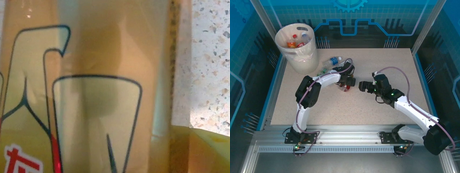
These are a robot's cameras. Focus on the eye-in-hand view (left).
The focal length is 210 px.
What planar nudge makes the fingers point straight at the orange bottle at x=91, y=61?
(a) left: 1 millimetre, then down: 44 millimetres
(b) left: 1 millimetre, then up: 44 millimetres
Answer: (b) left: 1 millimetre, then up: 44 millimetres
